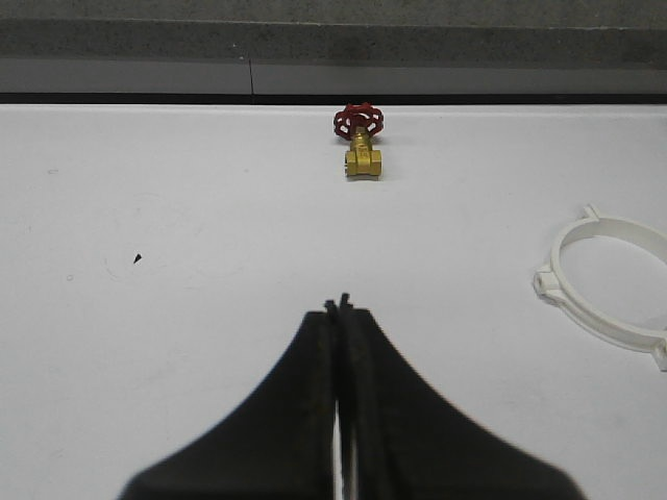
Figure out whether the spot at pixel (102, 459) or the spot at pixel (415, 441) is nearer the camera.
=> the spot at pixel (415, 441)
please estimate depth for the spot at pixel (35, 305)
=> 38.8 centimeters
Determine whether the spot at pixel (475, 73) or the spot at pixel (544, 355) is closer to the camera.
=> the spot at pixel (544, 355)
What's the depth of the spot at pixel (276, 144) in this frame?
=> 53.6 centimeters
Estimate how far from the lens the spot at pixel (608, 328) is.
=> 37.8 centimeters
